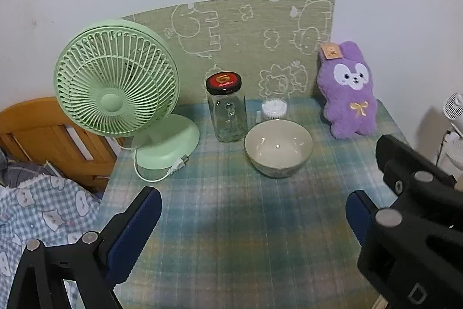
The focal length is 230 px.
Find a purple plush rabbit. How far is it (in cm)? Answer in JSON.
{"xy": [344, 80], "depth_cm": 47.6}
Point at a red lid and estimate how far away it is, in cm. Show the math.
Location: (227, 82)
Edge pixels: (205, 84), (241, 82)
Size in pixels = √((241 - 205)² + (84 - 82)²) = 36 px
Actual size ≈ 7.0 cm
Distance = focal length × actual size / size in pixels = 230 × 7.0 / 36 = 44.7 cm
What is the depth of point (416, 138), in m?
0.77
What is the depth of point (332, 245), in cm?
32.4
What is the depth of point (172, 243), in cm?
34.0
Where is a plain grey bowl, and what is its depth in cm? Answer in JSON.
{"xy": [278, 145], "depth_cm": 45.8}
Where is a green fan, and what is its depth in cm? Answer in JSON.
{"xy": [116, 75], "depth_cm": 27.6}
